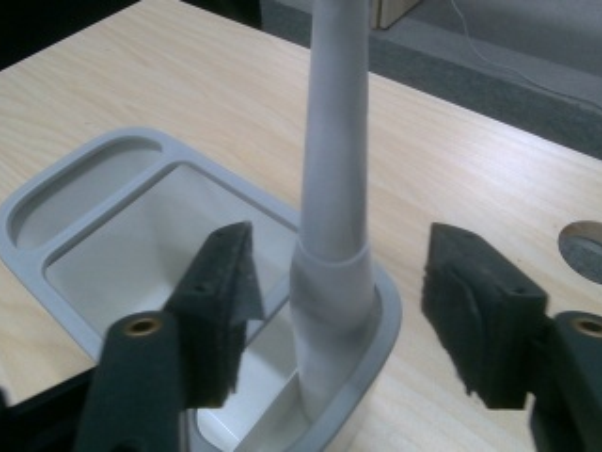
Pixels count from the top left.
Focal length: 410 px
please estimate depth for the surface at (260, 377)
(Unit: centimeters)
Approximately 22.3 cm.
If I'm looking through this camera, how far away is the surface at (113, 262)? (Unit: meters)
Roughly 0.172 m.
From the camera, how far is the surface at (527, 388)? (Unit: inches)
The camera is 2.9 in from the surface at (527, 388).
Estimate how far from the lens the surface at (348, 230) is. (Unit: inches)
Close to 3.7 in.
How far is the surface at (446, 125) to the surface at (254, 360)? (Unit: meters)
Best guess: 0.245 m.
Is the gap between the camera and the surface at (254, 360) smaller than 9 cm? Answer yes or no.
No.
